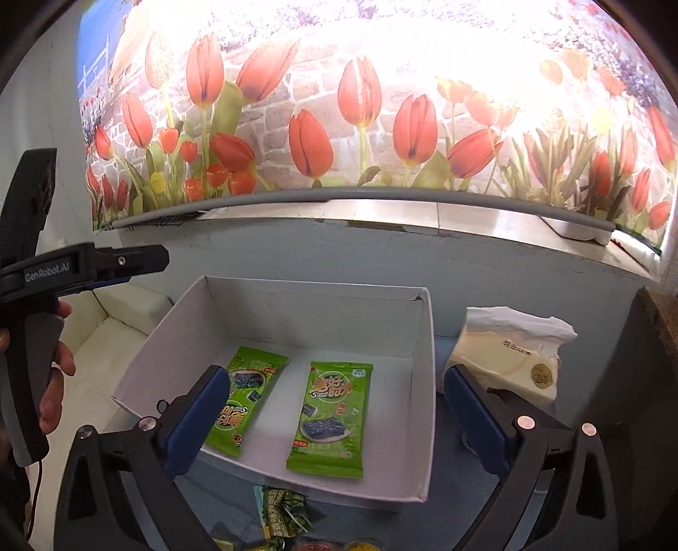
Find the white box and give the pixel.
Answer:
[423,382]

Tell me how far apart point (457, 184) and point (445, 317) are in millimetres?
232

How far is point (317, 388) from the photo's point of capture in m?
0.29

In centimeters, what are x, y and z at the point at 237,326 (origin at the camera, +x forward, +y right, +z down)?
(37.0, -14.6, 5.1)

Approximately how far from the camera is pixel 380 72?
233 millimetres

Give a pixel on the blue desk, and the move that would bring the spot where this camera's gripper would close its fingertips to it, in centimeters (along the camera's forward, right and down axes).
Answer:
(445, 348), offset (21.6, 15.8, 4.3)

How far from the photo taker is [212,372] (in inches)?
3.74

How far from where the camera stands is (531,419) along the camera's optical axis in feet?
0.20

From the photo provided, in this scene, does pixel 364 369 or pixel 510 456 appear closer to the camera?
pixel 510 456

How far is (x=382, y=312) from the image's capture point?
0.29m

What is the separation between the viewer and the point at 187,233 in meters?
0.53

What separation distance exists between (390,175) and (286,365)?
11.69 inches

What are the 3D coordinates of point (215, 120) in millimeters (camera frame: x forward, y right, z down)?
(314, -188, -271)

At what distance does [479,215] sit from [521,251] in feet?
0.34

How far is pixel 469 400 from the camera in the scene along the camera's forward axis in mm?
81

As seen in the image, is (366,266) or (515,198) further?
(366,266)

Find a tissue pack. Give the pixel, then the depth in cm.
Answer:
[504, 356], 22.5 cm

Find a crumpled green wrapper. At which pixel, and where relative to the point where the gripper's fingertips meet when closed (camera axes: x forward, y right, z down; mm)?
(283, 511), offset (43, -47, 162)

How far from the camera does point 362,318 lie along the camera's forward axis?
30.4 centimetres

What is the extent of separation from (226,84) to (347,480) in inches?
21.04

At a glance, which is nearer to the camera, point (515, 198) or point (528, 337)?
point (528, 337)
